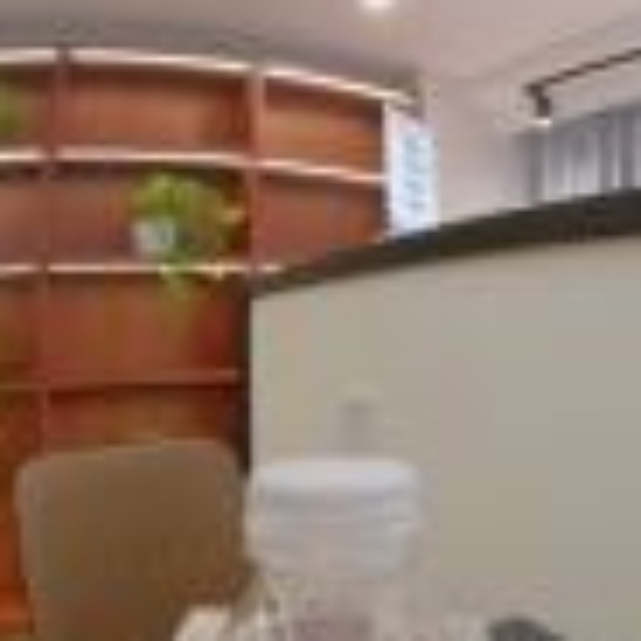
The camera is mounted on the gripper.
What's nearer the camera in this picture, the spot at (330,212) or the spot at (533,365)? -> the spot at (533,365)
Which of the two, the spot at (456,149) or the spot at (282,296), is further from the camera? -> the spot at (456,149)
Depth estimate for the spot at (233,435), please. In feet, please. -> 8.1 ft
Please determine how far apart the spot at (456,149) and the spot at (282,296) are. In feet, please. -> 6.1 ft
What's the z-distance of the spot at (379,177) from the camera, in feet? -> 8.6 ft
